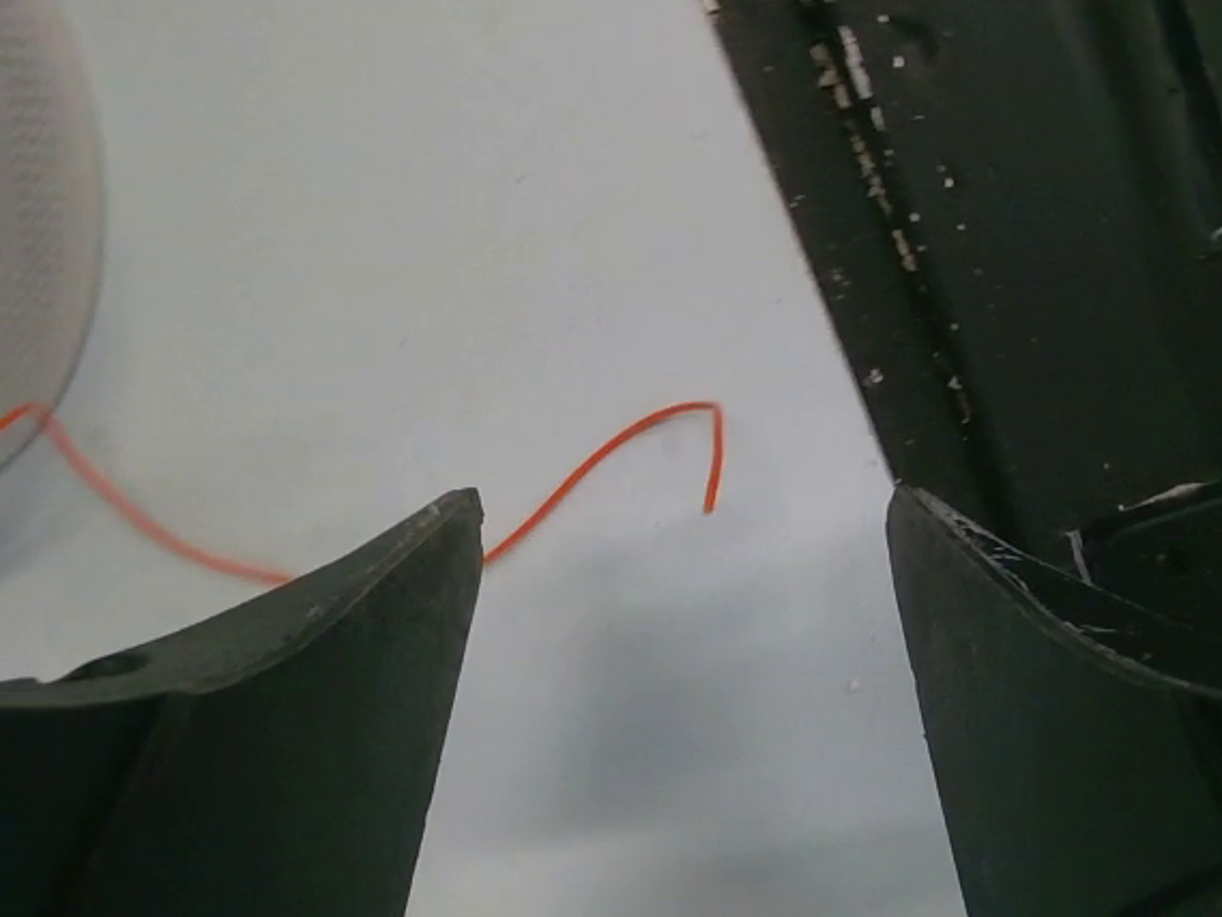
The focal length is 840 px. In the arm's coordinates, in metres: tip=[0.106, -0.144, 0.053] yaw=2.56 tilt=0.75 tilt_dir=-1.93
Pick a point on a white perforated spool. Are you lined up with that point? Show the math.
White perforated spool: at (50, 144)
Going straight down, the gripper lands at: (727, 453)
Gap right in the picture ≈ -0.176 m
Gap up in the picture ≈ 0.077 m
Picture right, in the arm's axes = (cos(yaw), sin(yaw)) = (cos(2.56), sin(2.56)) = (-0.836, 0.549)
Picture up, in the arm's axes = (-sin(yaw), cos(yaw)) = (-0.549, -0.836)
Move = gap right · picture right + gap up · picture up = -0.176 · (-0.836, 0.549) + 0.077 · (-0.549, -0.836) = (0.105, -0.161) m
Goal = tip + move = (0.106, -0.144) + (0.105, -0.161) = (0.211, -0.305) m
Distance to move = √(0.105² + (-0.161)²) = 0.192 m
Lined up (within 0.02 m)? 0.192 ≥ 0.02, so no
